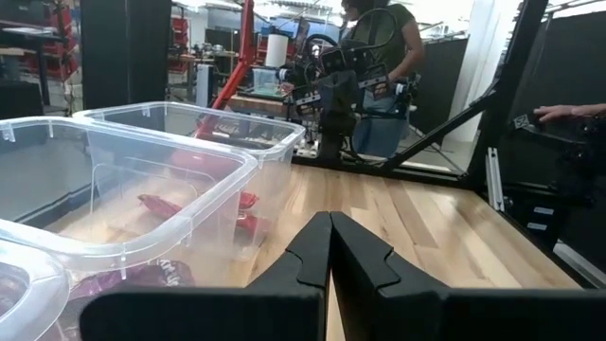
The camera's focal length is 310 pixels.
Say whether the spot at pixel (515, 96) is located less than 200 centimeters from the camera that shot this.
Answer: Yes
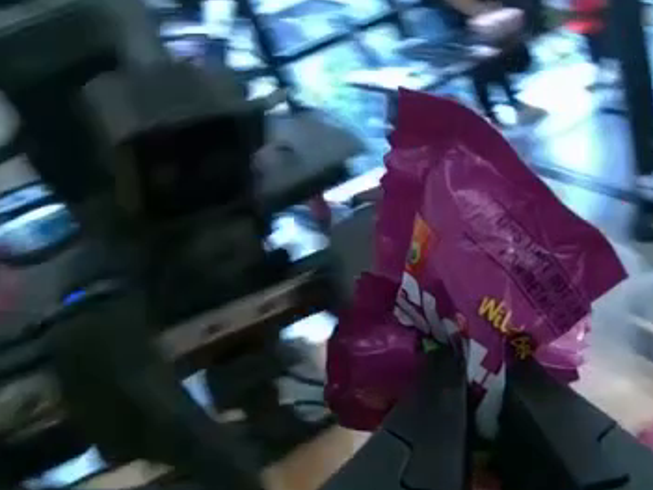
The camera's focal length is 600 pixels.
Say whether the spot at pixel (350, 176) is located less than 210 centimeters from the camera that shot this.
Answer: Yes
